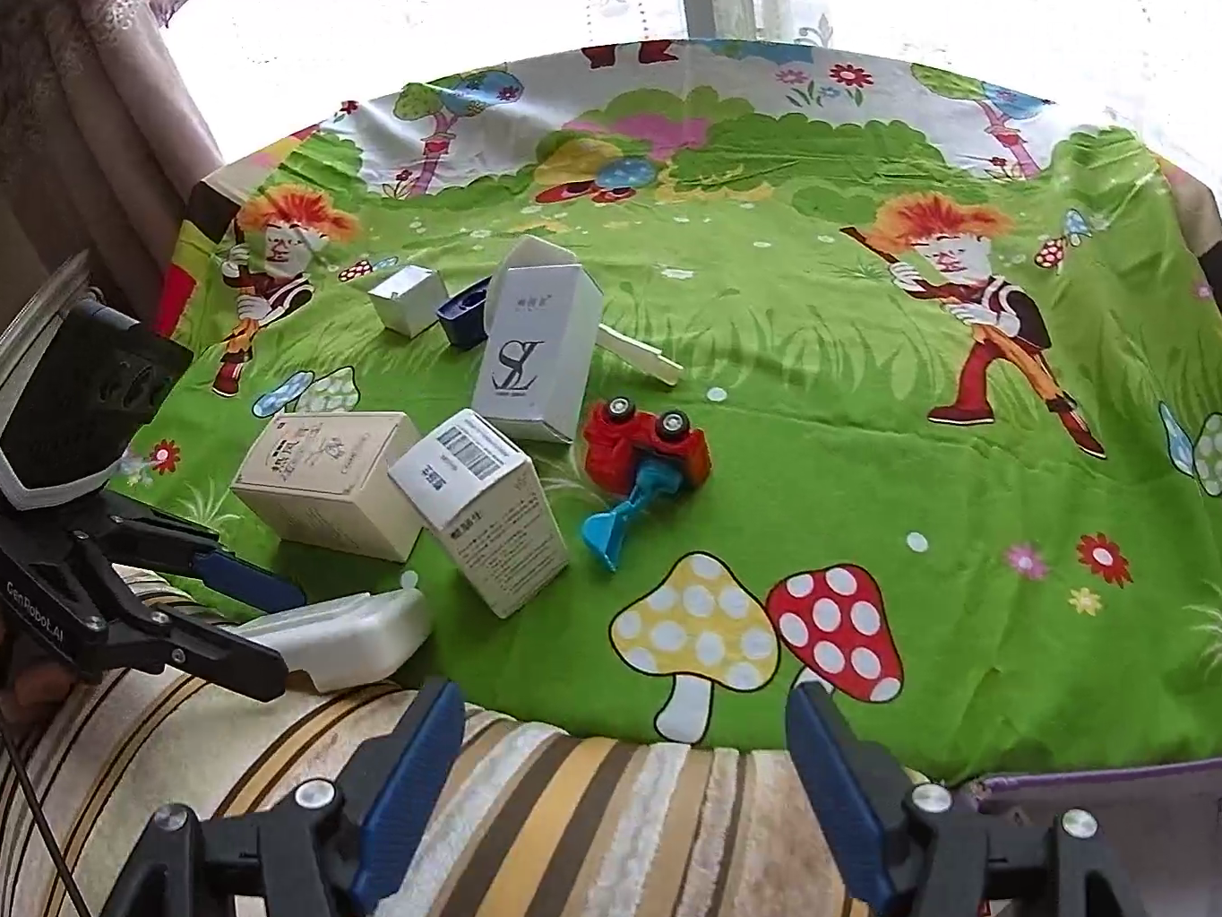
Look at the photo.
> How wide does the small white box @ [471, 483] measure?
About 1.5 inches.
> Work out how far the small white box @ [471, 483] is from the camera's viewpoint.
The small white box @ [471, 483] sits about 6.7 inches away.
